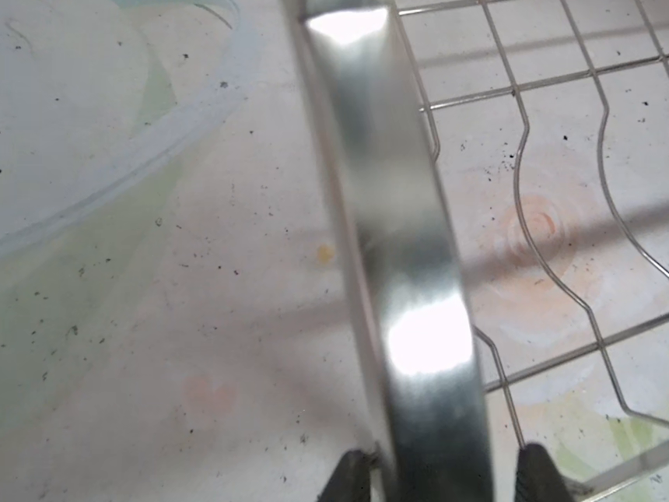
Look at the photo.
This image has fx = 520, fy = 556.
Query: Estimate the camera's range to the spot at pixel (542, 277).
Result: roughly 20.7 cm
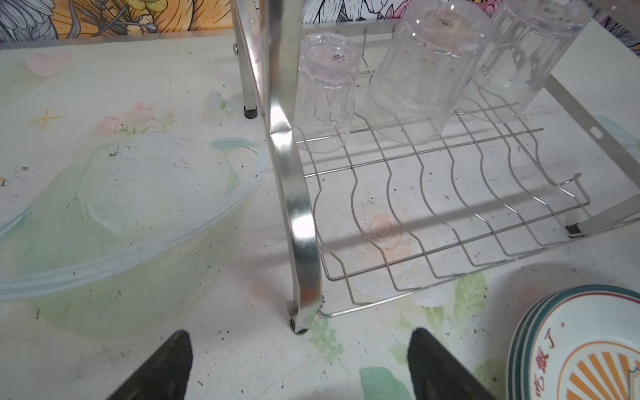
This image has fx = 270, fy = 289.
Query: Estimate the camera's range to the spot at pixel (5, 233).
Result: roughly 22.2 cm
